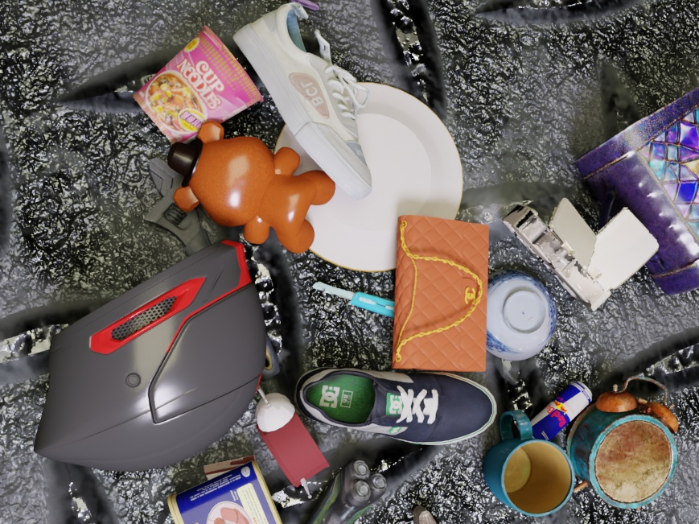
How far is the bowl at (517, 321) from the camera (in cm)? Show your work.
Edge pixels: (516, 271), (516, 361)
Real size across the line of sight ≈ 10.9 cm
Apparent size = 361 - 271 = 90 px
Focal length ≈ 740 px
Depth = focal length × real size / apparent size = 740 × 10.9 / 90 = 89.6 cm
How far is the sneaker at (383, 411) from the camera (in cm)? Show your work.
Edge pixels: (295, 402), (496, 411)
Real size across the line of sight ≈ 22.5 cm
Apparent size = √((496 - 295)² + (411 - 402)²) = 201 px
Depth = focal length × real size / apparent size = 740 × 22.5 / 201 = 82.8 cm
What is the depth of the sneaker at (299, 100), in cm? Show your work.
Edge pixels: (254, 21), (369, 193)
Real size across the line of sight ≈ 22.7 cm
Apparent size = √((369 - 254)² + (193 - 21)²) = 207 px
Depth = focal length × real size / apparent size = 740 × 22.7 / 207 = 81.1 cm
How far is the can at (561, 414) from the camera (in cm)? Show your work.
Edge pixels: (533, 437), (587, 387)
Real size across the line of sight ≈ 8.9 cm
Apparent size = √((587 - 533)² + (437 - 387)²) = 74 px
Depth = focal length × real size / apparent size = 740 × 8.9 / 74 = 89.0 cm
